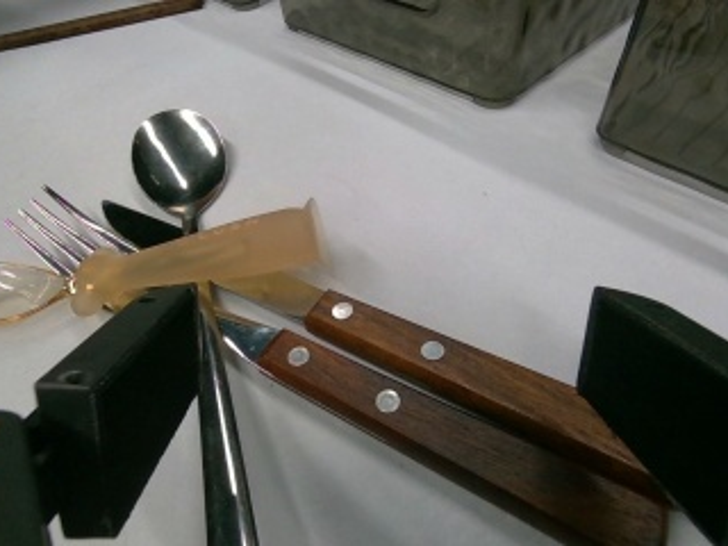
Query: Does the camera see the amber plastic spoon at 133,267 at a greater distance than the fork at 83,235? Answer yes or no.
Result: no
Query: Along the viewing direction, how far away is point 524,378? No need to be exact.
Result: about 12cm
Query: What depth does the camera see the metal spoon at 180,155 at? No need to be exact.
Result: about 19cm
